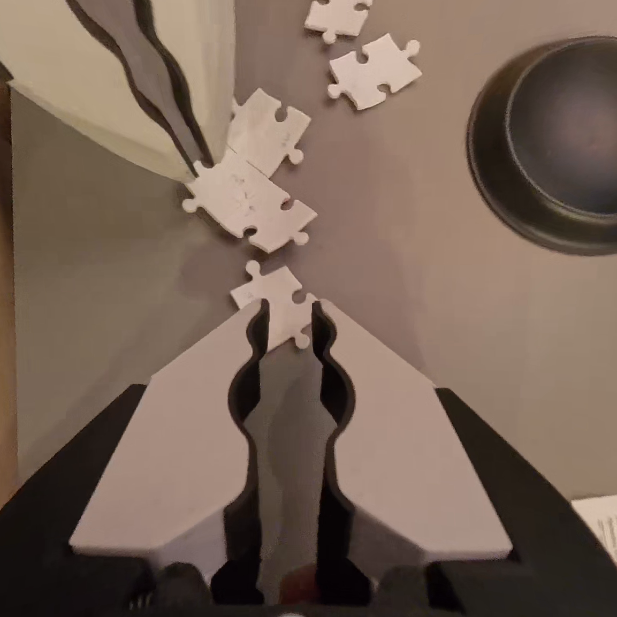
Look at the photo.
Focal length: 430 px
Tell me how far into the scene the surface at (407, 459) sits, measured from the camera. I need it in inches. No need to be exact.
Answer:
3 in.
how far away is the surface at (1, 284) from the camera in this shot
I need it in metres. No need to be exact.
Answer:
0.19 m.
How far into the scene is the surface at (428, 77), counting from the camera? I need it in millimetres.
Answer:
192 mm.
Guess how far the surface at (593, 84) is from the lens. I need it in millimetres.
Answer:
177 mm.
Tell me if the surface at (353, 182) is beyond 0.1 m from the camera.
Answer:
Yep.
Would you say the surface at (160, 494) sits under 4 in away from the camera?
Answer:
Yep.
